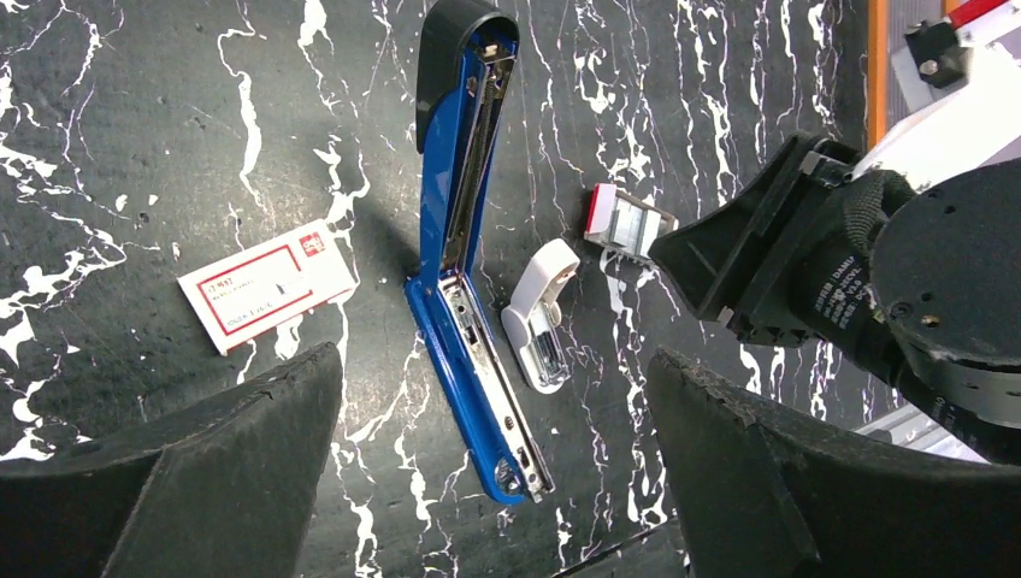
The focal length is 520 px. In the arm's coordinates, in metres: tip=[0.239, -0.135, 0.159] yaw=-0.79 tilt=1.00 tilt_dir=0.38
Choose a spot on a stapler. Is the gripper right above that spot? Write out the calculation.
Stapler: at (470, 33)
Spot straight below the gripper: (349, 329)
Gap right in the image ≈ 0.000 m
Gap up in the image ≈ 0.100 m
Image right, in the arm's axes = (cos(yaw), sin(yaw)) = (cos(-0.79), sin(-0.79)) = (0.704, -0.710)
Image up, in the arm's axes = (-sin(yaw), cos(yaw)) = (0.710, 0.704)
Move = gap right × image right + gap up × image up = 0.000 × (0.704, -0.710) + 0.100 × (0.710, 0.704) = (0.071, 0.070) m
Goal = tip + move = (0.239, -0.135) + (0.071, 0.070) = (0.310, -0.065) m
Length of the move = √(0.071² + 0.070²) = 0.100 m
Lined up (within 0.02 m)? 0.100 ≥ 0.02, so no
